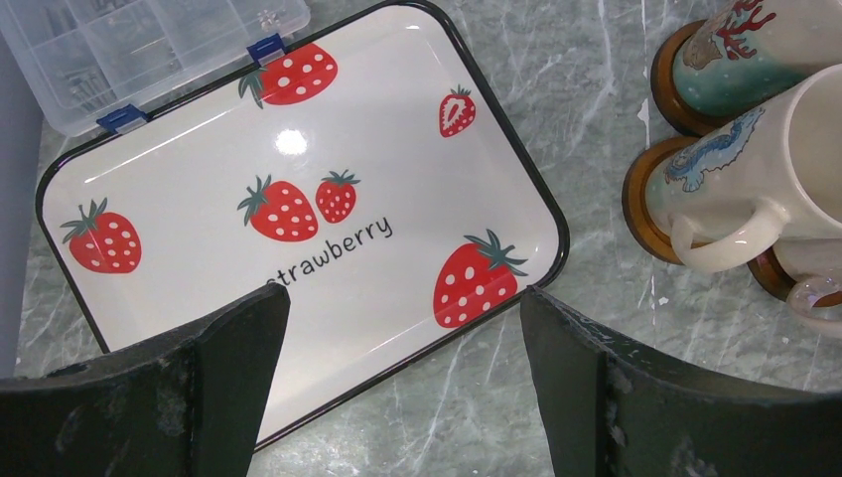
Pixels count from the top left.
the white strawberry tray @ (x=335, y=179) ahead of fingertips along the approach axis	0.18 m.
sideways move to the white strawberry tray	Left: 0.06 m.
